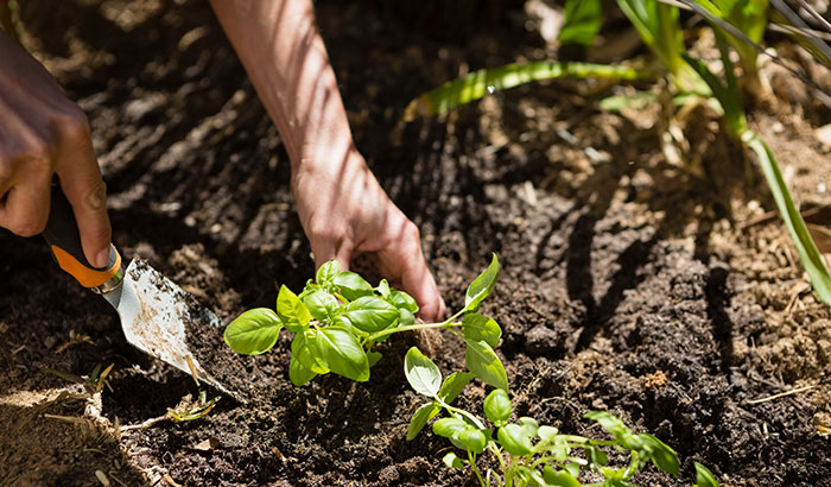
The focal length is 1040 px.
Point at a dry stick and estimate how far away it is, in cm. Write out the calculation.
Pixel: (781, 394)
Opposite edges: (746, 403), (816, 386)
Size in pixels = √((816 − 746)² + (403 − 386)²) = 72 px
True size ≈ 5.2 cm
Depth = focal length × true size ÷ size in pixels = 1040 × 5.2 ÷ 72 = 75.1 cm
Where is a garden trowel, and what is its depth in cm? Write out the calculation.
Pixel: (133, 296)
Opposite edges: (50, 217), (235, 396)
Size in pixels = √((235 − 50)² + (396 − 217)²) = 257 px
True size ≈ 18.0 cm
Depth = focal length × true size ÷ size in pixels = 1040 × 18.0 ÷ 257 = 72.8 cm
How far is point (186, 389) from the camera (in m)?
0.75
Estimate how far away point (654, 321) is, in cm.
78.3
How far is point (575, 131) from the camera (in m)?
0.98
